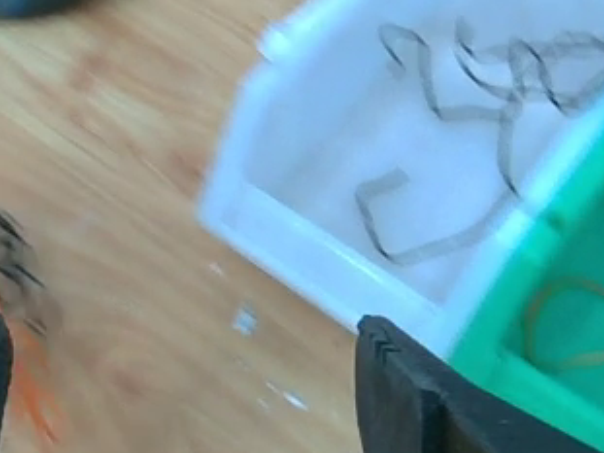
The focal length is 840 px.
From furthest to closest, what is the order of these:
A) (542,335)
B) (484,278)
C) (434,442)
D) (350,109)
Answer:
(350,109) → (542,335) → (484,278) → (434,442)

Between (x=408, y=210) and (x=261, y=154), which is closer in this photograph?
(x=261, y=154)

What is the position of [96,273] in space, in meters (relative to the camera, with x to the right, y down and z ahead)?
(-0.095, 0.021, 0.378)

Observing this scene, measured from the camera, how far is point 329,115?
15.50 inches

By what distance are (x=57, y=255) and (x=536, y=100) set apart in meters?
0.238

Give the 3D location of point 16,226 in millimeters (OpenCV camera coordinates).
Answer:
(-137, 0, 390)

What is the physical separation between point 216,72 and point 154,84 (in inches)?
1.30

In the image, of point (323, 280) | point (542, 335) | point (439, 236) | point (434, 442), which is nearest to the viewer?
point (434, 442)

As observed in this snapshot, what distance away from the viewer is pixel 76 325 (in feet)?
1.197

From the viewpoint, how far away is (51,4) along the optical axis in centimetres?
44.8

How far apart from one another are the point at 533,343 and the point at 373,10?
156 mm

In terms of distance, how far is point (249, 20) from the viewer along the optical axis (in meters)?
0.450

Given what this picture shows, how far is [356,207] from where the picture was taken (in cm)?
38.8

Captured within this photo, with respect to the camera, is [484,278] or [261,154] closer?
[484,278]

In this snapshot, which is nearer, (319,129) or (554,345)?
(554,345)

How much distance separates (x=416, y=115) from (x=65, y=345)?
0.198m

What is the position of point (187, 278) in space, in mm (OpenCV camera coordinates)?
(-53, 24, 376)

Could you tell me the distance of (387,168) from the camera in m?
0.399

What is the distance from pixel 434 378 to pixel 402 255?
26.1cm

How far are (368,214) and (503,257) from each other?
0.326 ft

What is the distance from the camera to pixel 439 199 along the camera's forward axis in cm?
38.9

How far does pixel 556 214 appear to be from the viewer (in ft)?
0.976

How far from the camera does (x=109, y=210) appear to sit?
15.48 inches
